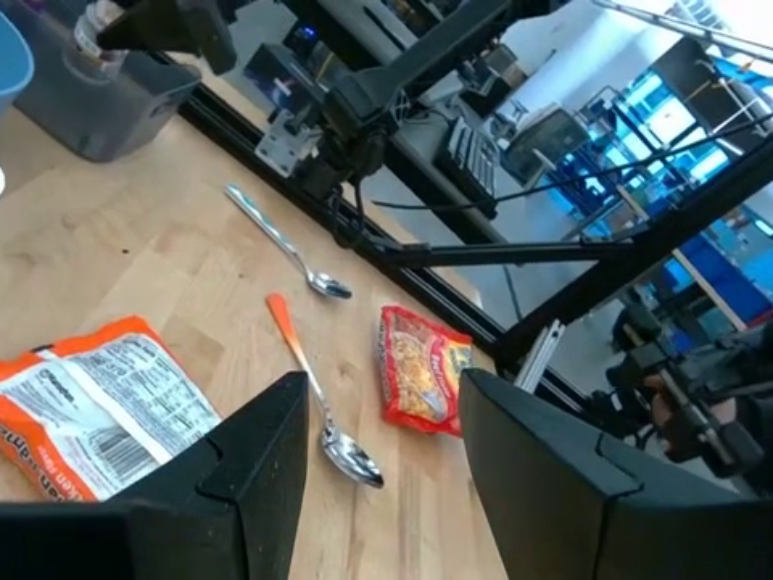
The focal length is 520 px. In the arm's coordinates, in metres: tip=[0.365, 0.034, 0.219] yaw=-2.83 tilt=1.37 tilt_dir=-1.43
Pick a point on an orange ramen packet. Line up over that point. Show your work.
Orange ramen packet: pixel (90, 410)
Where the gripper would land: below the image
Gap right in the image ≈ -0.027 m
Gap up in the image ≈ 0.109 m
Image right, in the arm's axes = (cos(yaw), sin(yaw)) = (cos(-2.83), sin(-2.83)) = (-0.952, -0.307)
Image up, in the arm's axes = (-sin(yaw), cos(yaw)) = (0.307, -0.952)
Move = gap right · image right + gap up · image up = -0.027 · (-0.952, -0.307) + 0.109 · (0.307, -0.952) = (0.059, -0.095) m
New position = tip + move = (0.365, 0.034) + (0.059, -0.095) = (0.424, -0.061) m
Distance to move = √(0.059² + (-0.095)²) = 0.112 m
Lined up already (within 0.02 m)? 0.112 ≥ 0.02, so no
